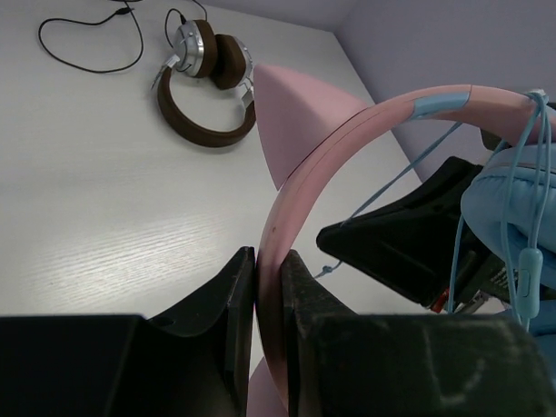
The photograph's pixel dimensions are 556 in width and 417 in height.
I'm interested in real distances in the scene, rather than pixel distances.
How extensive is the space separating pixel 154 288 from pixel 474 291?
30.6cm

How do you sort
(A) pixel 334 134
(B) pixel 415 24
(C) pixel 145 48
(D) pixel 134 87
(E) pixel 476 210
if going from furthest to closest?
(B) pixel 415 24
(C) pixel 145 48
(D) pixel 134 87
(E) pixel 476 210
(A) pixel 334 134

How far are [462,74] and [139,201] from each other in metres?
0.651

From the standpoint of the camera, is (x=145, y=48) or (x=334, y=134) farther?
(x=145, y=48)

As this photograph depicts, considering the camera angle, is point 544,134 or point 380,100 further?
point 380,100

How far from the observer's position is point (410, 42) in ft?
2.523

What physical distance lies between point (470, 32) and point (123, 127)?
65.1 centimetres

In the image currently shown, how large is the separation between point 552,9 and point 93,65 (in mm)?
718

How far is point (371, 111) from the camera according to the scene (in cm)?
12.7

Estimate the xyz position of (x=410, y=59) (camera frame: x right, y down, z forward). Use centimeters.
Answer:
(28.9, -32.6, 77.5)

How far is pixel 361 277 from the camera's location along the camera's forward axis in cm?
55.0

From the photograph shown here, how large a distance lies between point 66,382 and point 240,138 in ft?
1.698

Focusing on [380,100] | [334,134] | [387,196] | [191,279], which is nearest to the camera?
[334,134]

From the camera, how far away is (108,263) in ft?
1.214

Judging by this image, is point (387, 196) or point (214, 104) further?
point (387, 196)

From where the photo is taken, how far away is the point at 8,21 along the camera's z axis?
17.43 inches

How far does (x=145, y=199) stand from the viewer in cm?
42.6

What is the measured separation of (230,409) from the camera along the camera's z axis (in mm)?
80

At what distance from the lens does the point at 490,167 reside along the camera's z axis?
148 millimetres

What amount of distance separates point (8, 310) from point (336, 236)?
292 mm

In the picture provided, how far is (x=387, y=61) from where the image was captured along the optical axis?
81.7cm

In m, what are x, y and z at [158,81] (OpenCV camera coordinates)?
(-0.175, -0.186, 0.523)

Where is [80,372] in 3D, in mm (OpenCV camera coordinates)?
(-17, 14, 31)
